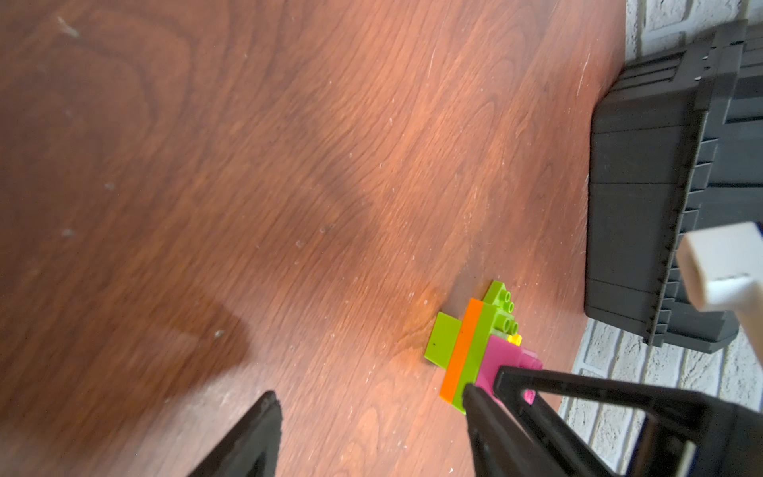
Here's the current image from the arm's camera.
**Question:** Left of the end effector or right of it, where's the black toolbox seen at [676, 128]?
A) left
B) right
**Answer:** B)

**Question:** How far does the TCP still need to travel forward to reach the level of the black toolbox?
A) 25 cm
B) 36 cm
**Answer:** A)

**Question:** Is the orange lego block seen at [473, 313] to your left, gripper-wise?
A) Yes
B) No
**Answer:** B)

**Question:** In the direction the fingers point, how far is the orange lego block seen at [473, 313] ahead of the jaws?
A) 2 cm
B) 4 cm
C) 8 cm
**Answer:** C)

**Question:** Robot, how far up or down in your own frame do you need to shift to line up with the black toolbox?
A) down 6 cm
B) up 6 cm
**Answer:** B)

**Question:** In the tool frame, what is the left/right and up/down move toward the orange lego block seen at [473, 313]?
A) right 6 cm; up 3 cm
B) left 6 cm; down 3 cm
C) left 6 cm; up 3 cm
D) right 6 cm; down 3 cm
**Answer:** D)

